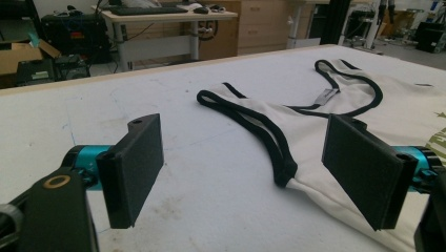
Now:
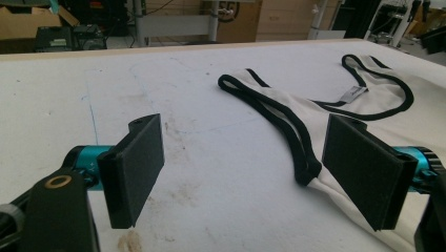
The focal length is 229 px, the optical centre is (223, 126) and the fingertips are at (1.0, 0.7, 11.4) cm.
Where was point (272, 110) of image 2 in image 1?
[250, 119]
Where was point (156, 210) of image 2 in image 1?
[140, 227]
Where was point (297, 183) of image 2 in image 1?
[276, 185]
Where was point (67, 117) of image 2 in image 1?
[49, 146]
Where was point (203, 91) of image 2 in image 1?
[183, 108]
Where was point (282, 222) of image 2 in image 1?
[264, 224]
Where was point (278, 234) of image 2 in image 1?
[260, 236]
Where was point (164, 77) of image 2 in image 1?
[145, 98]
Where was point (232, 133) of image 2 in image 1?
[213, 145]
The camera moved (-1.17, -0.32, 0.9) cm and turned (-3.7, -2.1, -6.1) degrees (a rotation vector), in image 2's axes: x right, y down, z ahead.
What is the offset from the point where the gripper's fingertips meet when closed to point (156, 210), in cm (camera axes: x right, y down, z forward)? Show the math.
In image 1: (140, 227)
Lens distortion: small
With the camera's turn undone = (140, 227) rotated by (3.7, 2.1, 6.1) degrees = (142, 200)
Disparity in x = 142 - 156 = -14 px
Pixels from centre = 142 - 223 = -81 px
Depth = (focal length * move right - pixels from centre * move ahead) / disparity = (229 * (-1.17) - (-81) * 0.9) / (-14) = (-267.93 - (-72.9)) / (-14) = -195.03 / (-14) = 13.9 cm
Right of the camera = (x - centre x) * depth / focal length = (156 - 223) * 13.9 / 229 = -4.1 cm
Down from the camera = (y - centre y) * depth / focal length = (210 - 126) * 13.9 / 229 = 5.1 cm
From the fingertips = (right, down, depth) - fingertips = (-4.1, 5.1, 13.9) - (1.0, 0.7, 11.4) = (-5.1, 4.4, 2.5) cm
Would the fingertips close on that exact spot? no
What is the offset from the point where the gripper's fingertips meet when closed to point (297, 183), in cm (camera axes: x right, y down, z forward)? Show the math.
In image 1: (276, 185)
Lens distortion: small
With the camera's turn undone = (276, 185) rotated by (3.7, 2.1, 6.1) degrees = (278, 176)
Disparity in x = 278 - 297 = -19 px
Pixels from centre = 278 - 223 = 55 px
Depth = (focal length * move right - pixels from centre * move ahead) / disparity = (229 * (-1.17) - 55 * 0.9) / (-19) = (-267.93 - 49.5) / (-19) = -317.43 / (-19) = 16.7 cm
Right of the camera = (x - centre x) * depth / focal length = (297 - 223) * 16.7 / 229 = 5.4 cm
Down from the camera = (y - centre y) * depth / focal length = (183 - 126) * 16.7 / 229 = 4.2 cm
From the fingertips = (right, down, depth) - fingertips = (5.4, 4.2, 16.7) - (1.0, 0.7, 11.4) = (4.4, 3.5, 5.3) cm
Would the fingertips close on that exact spot? no
